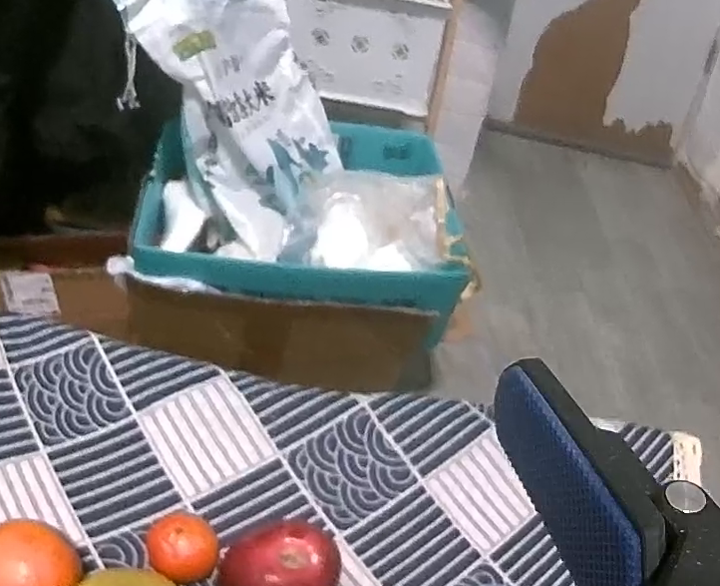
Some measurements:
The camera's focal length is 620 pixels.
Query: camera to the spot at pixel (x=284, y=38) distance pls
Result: 659 mm
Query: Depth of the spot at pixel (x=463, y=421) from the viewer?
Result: 458 mm
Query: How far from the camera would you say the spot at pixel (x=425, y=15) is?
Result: 727 mm
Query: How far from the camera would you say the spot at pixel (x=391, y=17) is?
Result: 730 mm
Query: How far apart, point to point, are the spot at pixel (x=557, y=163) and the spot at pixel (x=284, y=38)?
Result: 1194 mm
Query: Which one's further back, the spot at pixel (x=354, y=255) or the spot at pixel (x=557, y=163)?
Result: The spot at pixel (x=557, y=163)
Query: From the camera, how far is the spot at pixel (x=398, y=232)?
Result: 651 mm
